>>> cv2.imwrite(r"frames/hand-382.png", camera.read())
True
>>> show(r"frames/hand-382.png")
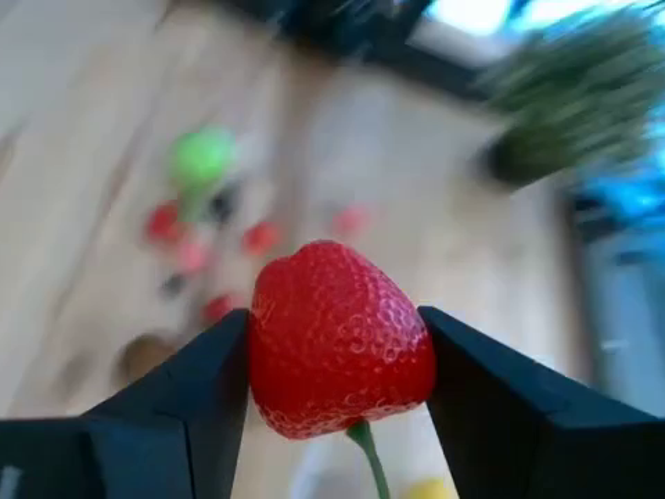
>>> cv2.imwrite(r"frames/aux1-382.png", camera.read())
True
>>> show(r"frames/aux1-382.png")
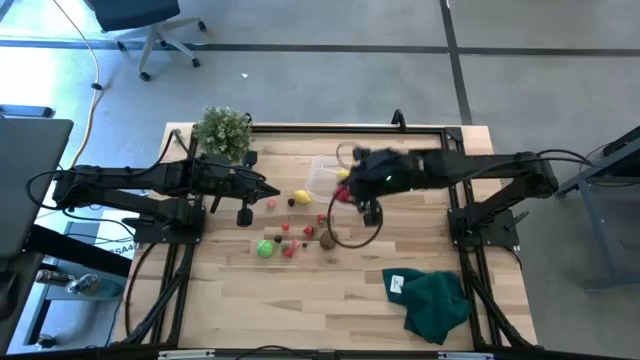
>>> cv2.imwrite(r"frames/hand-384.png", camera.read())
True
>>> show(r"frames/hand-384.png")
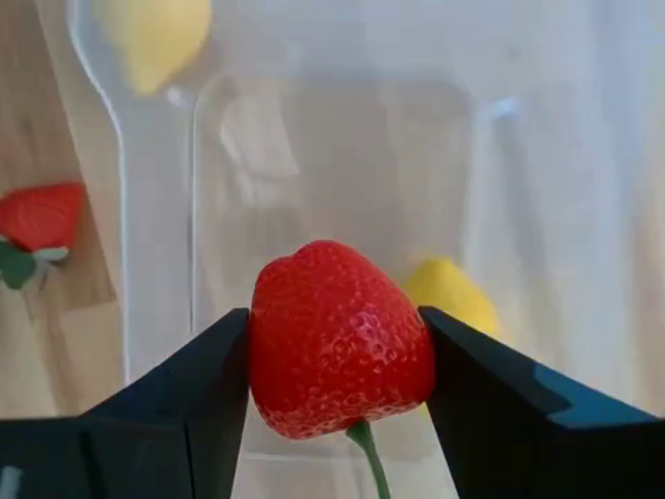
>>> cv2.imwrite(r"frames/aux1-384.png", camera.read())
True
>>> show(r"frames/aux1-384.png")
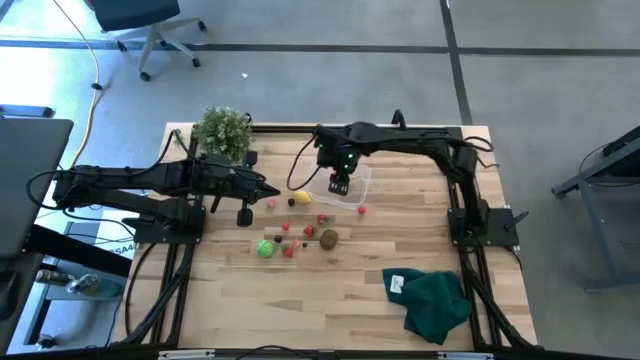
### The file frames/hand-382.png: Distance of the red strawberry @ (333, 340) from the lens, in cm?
Approx. 8.7cm.

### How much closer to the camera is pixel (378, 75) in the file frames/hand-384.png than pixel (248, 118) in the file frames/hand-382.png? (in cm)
29.9cm.

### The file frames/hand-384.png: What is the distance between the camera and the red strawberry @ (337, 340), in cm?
Approx. 8.7cm.

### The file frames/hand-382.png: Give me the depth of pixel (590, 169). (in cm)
Approx. 47.5cm.

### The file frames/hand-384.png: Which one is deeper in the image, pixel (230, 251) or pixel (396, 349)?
Pixel (230, 251).

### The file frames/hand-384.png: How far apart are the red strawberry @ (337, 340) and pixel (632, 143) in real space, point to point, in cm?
Approx. 17.7cm.

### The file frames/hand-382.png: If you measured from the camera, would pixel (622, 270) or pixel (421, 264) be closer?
Pixel (421, 264).

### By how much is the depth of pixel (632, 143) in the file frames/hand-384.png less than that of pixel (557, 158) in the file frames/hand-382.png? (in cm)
26.6cm.

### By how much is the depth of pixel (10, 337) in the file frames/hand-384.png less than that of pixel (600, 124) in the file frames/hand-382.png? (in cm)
22.9cm.

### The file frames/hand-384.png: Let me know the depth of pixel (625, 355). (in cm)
Approx. 21.4cm.

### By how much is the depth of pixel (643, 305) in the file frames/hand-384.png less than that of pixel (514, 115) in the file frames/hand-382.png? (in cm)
24.8cm.

